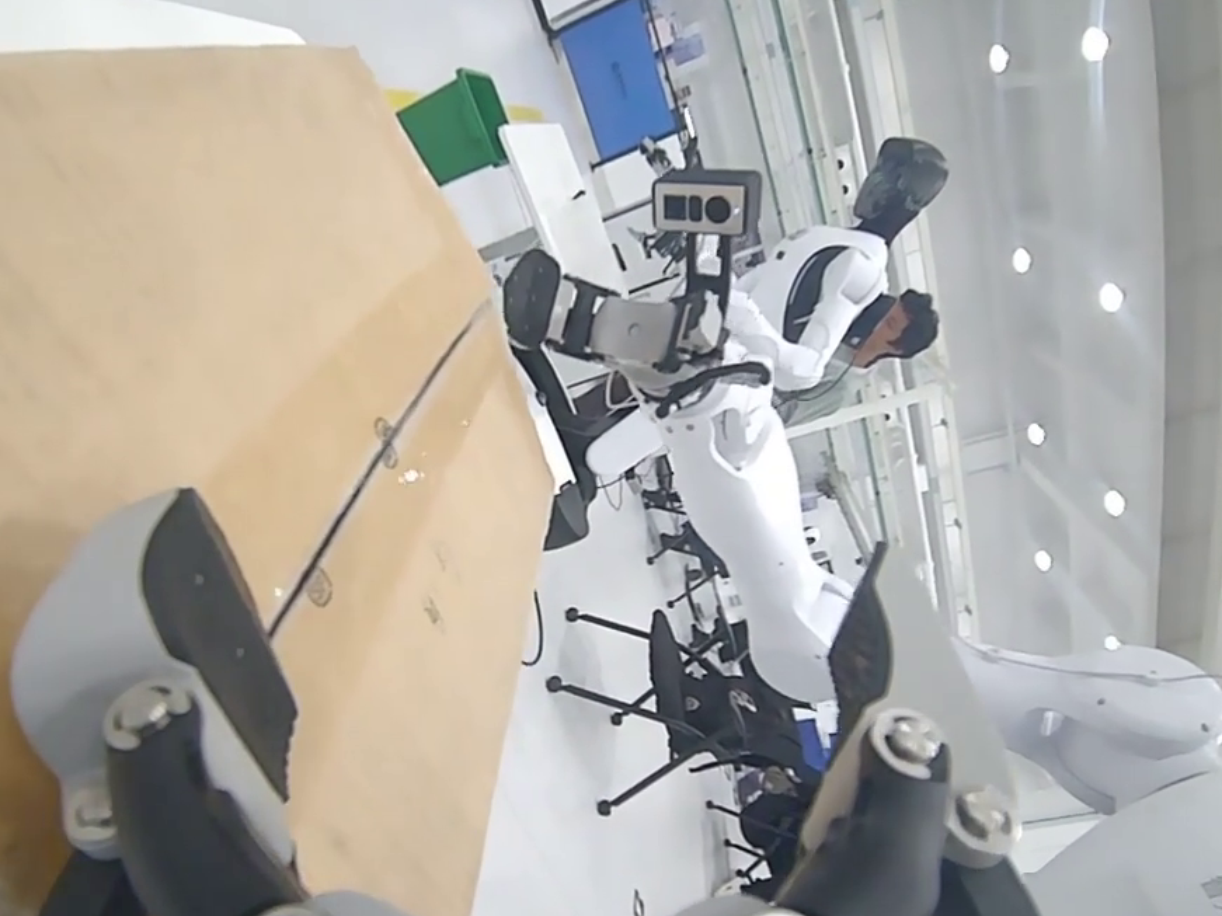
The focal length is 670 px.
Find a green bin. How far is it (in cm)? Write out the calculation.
Position in the image: (451, 125)
Endpoints: (438, 89), (485, 167)
Size in the image = √((485 - 438)² + (167 - 89)²) = 91 px
Actual size ≈ 23.7 cm
Depth = focal length × actual size / size in the image = 670 × 23.7 / 91 = 174.5 cm
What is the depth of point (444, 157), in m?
1.821
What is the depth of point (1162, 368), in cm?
445.9
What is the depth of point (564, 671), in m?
2.772
